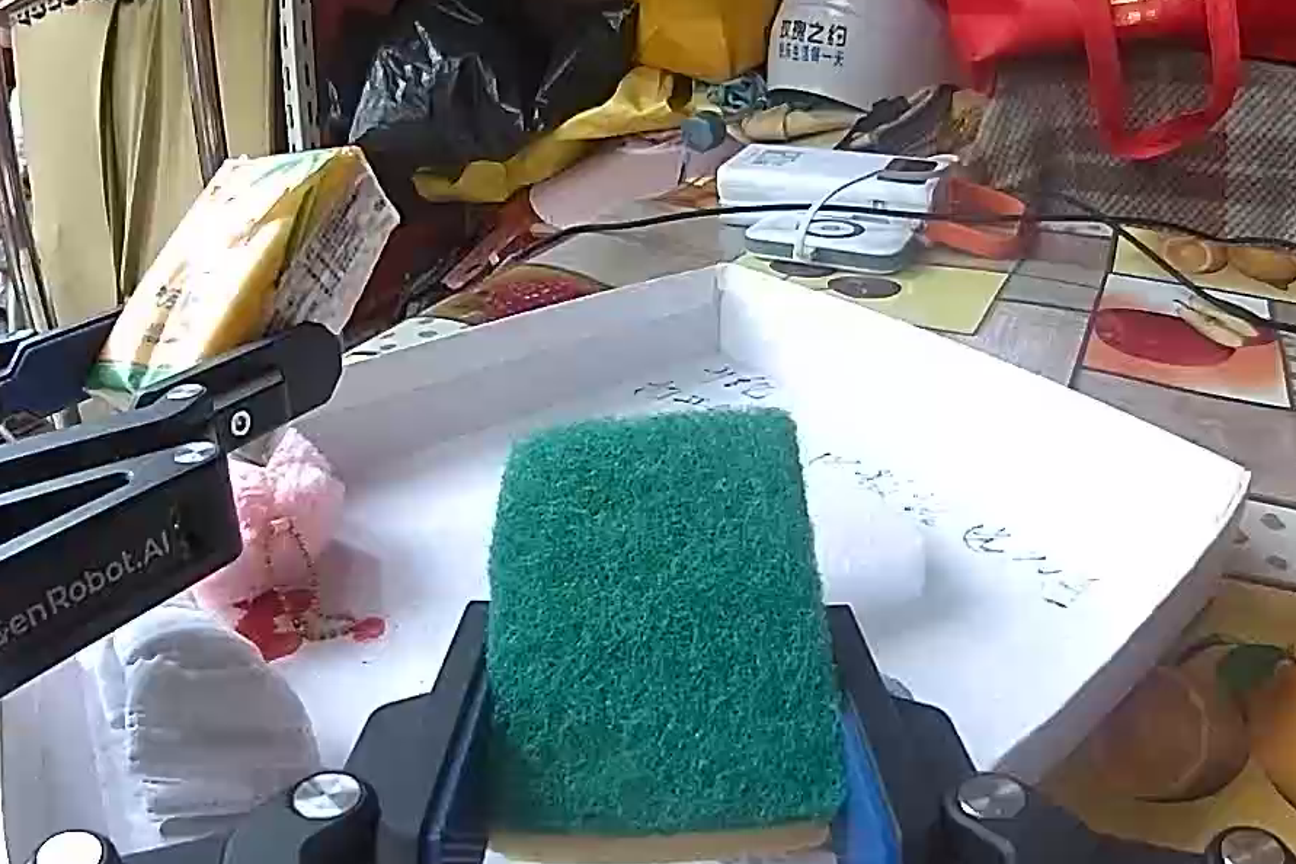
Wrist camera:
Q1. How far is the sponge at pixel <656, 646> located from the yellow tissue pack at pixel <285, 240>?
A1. 131 millimetres.

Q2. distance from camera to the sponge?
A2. 104 millimetres.

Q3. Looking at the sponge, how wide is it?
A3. 41 millimetres.

